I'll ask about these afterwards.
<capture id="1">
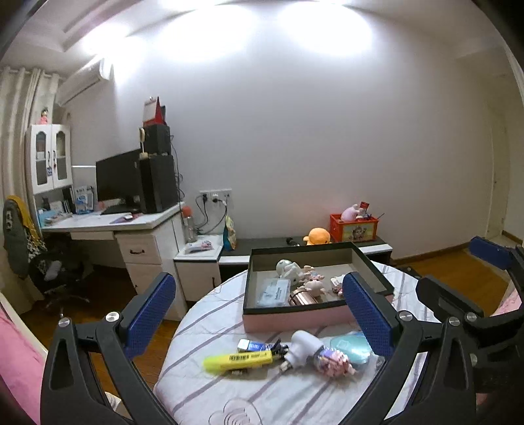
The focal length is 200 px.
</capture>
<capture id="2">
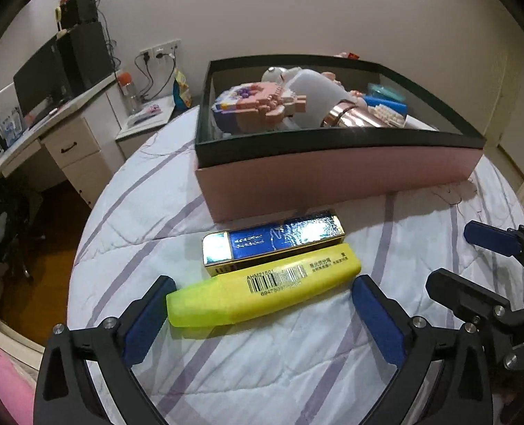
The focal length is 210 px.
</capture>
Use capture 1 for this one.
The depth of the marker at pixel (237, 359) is 23.1 centimeters.
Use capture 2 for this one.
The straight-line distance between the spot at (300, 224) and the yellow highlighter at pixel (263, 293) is 4.4 centimeters.
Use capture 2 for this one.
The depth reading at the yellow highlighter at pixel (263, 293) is 9.3 centimeters.
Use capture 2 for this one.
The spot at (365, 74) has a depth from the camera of 26.6 centimeters.
